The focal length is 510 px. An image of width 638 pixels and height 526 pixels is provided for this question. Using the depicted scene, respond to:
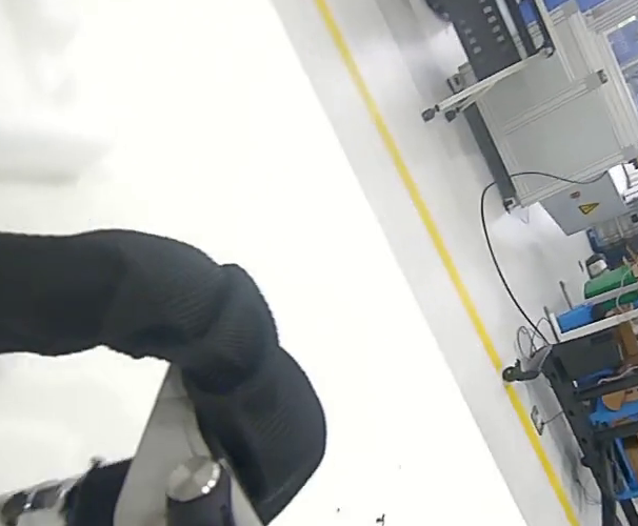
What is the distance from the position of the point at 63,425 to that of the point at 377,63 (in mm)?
2465

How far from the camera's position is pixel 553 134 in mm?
2943

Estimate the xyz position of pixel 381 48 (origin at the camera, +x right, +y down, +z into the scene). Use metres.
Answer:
(0.333, -1.062, 2.551)

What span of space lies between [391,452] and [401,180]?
1.882m

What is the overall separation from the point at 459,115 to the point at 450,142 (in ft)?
1.508

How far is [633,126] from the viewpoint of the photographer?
2.690m

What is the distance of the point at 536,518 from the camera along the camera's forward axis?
6.358ft

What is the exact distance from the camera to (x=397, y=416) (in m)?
0.455

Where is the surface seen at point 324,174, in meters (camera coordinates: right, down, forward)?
(0.012, -0.088, 0.514)

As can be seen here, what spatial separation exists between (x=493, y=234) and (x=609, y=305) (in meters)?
1.130

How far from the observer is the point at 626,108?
8.782 feet

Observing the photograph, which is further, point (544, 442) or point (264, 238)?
point (544, 442)

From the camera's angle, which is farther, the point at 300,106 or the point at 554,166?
the point at 554,166

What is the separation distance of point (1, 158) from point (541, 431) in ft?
8.476

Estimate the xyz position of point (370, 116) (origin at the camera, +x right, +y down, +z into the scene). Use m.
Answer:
(0.240, -0.625, 2.182)

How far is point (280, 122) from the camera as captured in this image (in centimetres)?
49.1

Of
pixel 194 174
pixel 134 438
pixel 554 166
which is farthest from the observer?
pixel 554 166

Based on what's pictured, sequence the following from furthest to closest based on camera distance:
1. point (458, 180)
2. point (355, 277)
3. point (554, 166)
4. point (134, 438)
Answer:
point (554, 166) > point (458, 180) > point (355, 277) > point (134, 438)

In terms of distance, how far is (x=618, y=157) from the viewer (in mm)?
2791

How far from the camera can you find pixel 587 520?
2.328 metres

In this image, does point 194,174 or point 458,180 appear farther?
point 458,180

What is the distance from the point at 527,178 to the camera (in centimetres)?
313.8

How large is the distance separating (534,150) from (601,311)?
120.4cm
